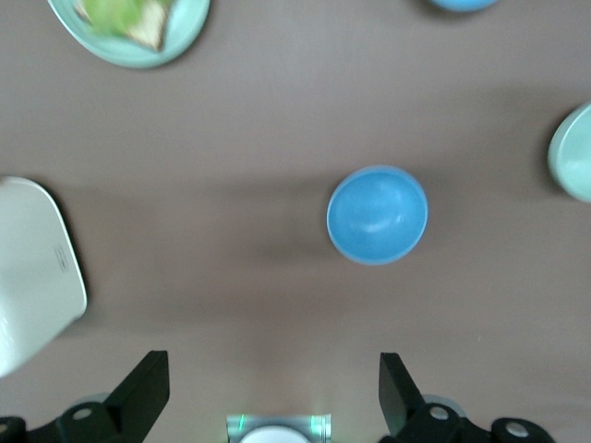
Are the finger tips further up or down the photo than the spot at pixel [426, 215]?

Down

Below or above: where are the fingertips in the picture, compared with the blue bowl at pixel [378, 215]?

Below

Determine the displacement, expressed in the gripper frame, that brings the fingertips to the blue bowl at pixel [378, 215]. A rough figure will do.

Right 13 cm; up 5 cm; forward 36 cm

